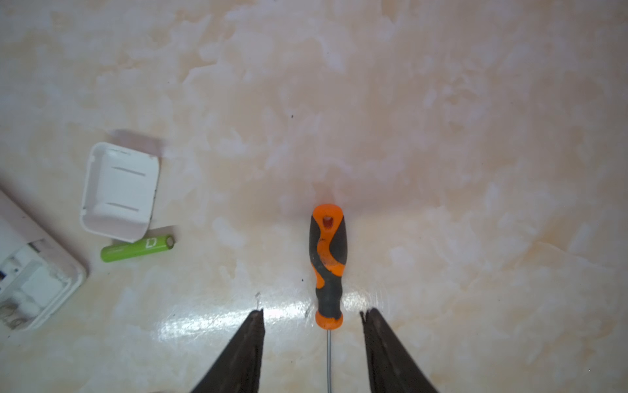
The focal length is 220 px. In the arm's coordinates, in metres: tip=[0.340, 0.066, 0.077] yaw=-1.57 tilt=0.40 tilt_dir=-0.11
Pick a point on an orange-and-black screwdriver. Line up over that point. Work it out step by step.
Orange-and-black screwdriver: at (328, 262)
Going straight down, the gripper lands at: (305, 262)
Gap right in the picture ≈ 0.014 m
Gap up in the picture ≈ 0.009 m
Picture right, in the arm's axes = (cos(yaw), sin(yaw)) = (cos(-1.57), sin(-1.57)) = (0.001, -1.000)
Picture up, in the arm's axes = (-sin(yaw), cos(yaw)) = (1.000, 0.001)
Move = gap right × picture right + gap up × picture up = 0.014 × (0.001, -1.000) + 0.009 × (1.000, 0.001) = (0.009, -0.014) m
Target = tip + move = (0.340, 0.066) + (0.009, -0.014) = (0.349, 0.052) m
Length of the move = √(0.009² + (-0.014)²) = 0.017 m
Lined up before the move (within 0.02 m)? 0.017 < 0.02, so yes
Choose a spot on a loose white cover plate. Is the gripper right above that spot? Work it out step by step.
Loose white cover plate: at (118, 194)
Going straight down, the gripper lands at: (305, 262)
Gap right in the picture ≈ -0.123 m
Gap up in the picture ≈ 0.048 m
Picture right, in the arm's axes = (cos(yaw), sin(yaw)) = (cos(-1.57), sin(-1.57)) = (0.001, -1.000)
Picture up, in the arm's axes = (-sin(yaw), cos(yaw)) = (1.000, 0.001)
Move = gap right × picture right + gap up × picture up = -0.123 × (0.001, -1.000) + 0.048 × (1.000, 0.001) = (0.048, 0.123) m
Target = tip + move = (0.340, 0.066) + (0.048, 0.123) = (0.388, 0.189) m
Length of the move = √(0.048² + 0.123²) = 0.132 m
Lined up (within 0.02 m)? 0.132 ≥ 0.02, so no
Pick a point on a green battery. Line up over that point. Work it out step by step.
Green battery: at (137, 248)
Going straight down, the gripper lands at: (305, 262)
Gap right in the picture ≈ -0.111 m
Gap up in the picture ≈ 0.015 m
Picture right, in the arm's axes = (cos(yaw), sin(yaw)) = (cos(-1.57), sin(-1.57)) = (0.001, -1.000)
Picture up, in the arm's axes = (-sin(yaw), cos(yaw)) = (1.000, 0.001)
Move = gap right × picture right + gap up × picture up = -0.111 × (0.001, -1.000) + 0.015 × (1.000, 0.001) = (0.015, 0.111) m
Target = tip + move = (0.340, 0.066) + (0.015, 0.111) = (0.355, 0.177) m
Length of the move = √(0.015² + 0.111²) = 0.112 m
Lined up before the move (within 0.02 m)? 0.112 ≥ 0.02, so no
